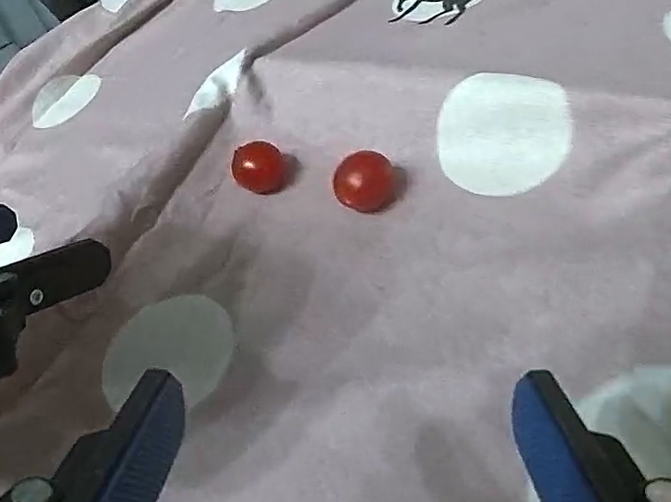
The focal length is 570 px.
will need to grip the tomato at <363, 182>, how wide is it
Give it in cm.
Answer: 3.0 centimeters.
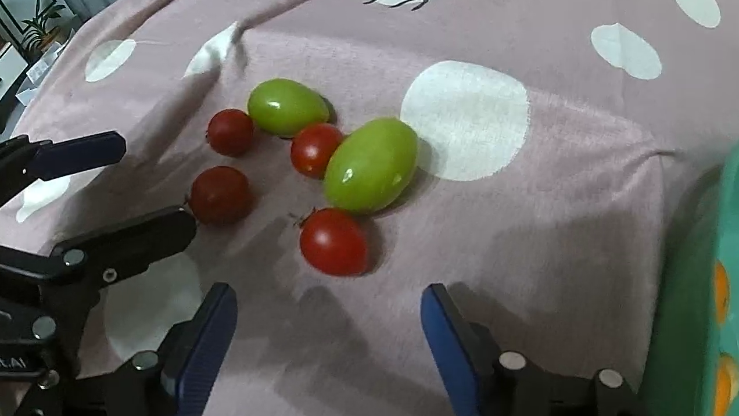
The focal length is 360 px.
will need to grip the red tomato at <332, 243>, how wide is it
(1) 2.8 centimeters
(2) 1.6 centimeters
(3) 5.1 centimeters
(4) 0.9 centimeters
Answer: 1
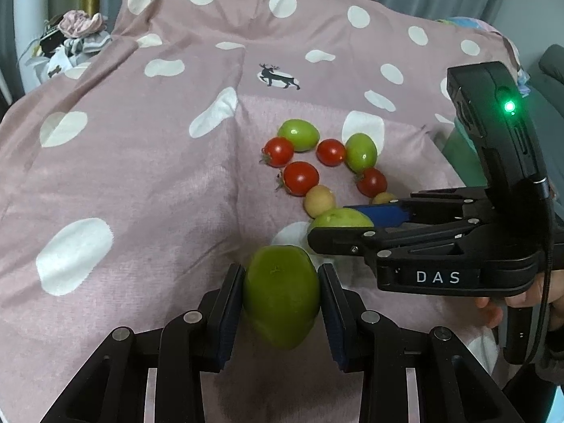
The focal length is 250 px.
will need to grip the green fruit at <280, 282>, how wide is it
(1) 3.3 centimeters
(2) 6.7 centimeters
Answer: 1
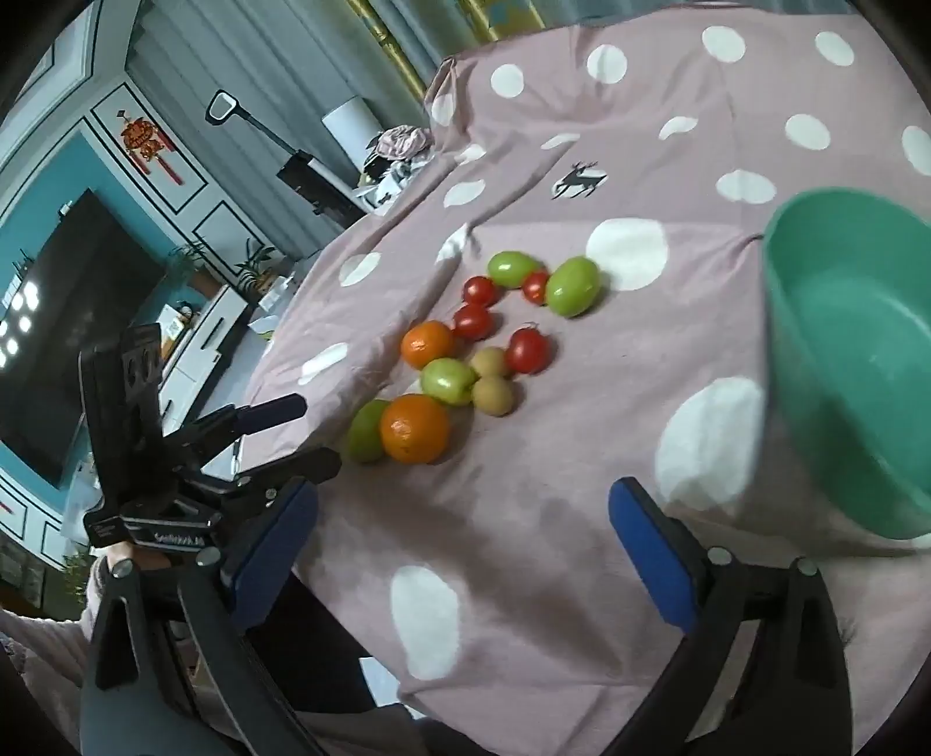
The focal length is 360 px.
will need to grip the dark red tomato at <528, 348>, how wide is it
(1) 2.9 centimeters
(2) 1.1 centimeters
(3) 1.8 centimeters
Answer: 1
